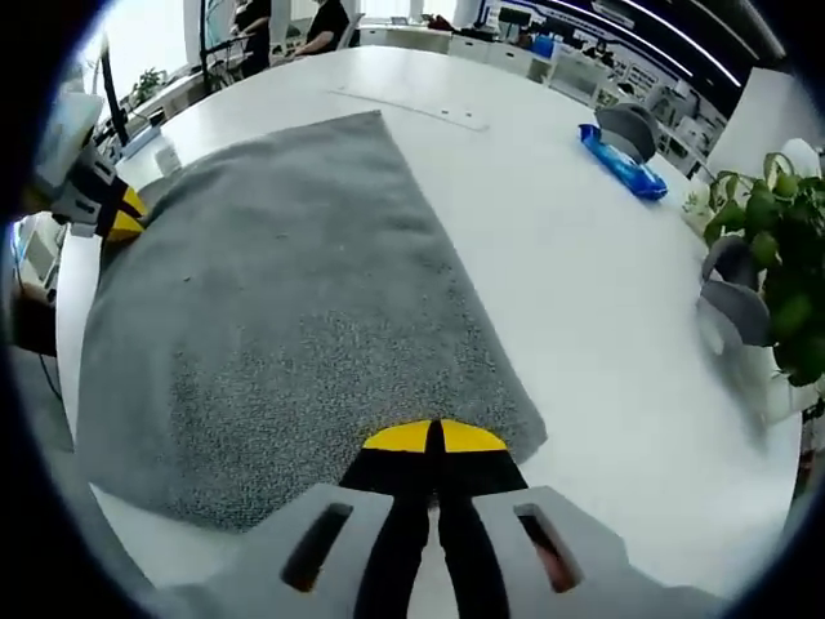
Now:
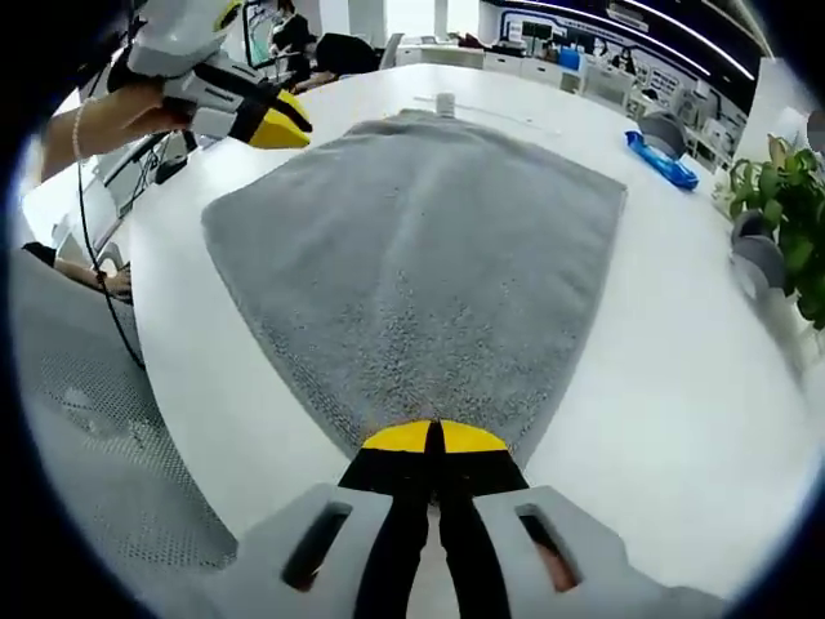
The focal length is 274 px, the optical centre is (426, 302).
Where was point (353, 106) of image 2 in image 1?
[255, 107]
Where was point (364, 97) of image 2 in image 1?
[274, 93]
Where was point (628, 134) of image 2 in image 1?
[583, 128]
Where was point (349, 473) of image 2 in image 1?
on the gripper
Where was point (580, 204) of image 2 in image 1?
[461, 248]
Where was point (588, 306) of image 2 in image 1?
hidden
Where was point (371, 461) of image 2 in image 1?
on the gripper
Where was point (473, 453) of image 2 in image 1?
on the gripper
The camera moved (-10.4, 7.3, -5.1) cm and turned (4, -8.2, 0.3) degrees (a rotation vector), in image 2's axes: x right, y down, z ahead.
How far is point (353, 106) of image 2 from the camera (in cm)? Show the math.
Same point in image 1: (255, 107)
Lens distortion: too large to triangulate
Depth by eye ~ 41.7 cm
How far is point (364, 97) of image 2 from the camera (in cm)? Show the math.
Same point in image 1: (274, 93)
Lens distortion: too large to triangulate
Depth by eye ~ 46.1 cm
